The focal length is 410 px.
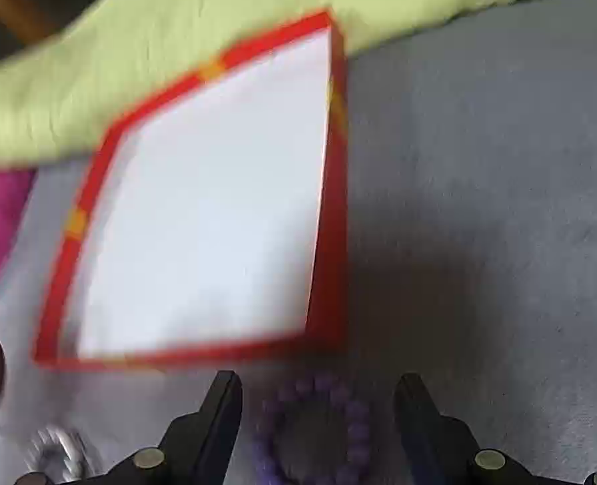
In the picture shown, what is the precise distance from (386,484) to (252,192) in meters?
0.182

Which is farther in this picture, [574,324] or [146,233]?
[146,233]

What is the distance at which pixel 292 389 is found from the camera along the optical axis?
0.176m

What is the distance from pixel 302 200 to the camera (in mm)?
227

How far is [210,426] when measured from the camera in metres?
0.088

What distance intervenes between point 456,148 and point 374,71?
109mm

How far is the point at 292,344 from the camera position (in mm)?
165

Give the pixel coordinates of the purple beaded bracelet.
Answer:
[312, 448]

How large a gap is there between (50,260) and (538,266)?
1.448ft

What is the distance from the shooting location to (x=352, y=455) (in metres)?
0.146

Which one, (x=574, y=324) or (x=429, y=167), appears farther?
(x=429, y=167)

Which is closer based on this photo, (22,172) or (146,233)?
(146,233)

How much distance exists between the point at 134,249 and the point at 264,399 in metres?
0.177

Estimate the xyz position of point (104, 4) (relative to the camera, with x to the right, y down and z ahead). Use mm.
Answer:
(-338, -419, 569)

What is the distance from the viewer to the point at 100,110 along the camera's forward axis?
386 millimetres

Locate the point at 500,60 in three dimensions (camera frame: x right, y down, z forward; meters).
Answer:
(0.130, -0.122, 0.226)

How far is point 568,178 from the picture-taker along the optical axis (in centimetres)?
16.3

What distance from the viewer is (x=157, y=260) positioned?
27.3 cm
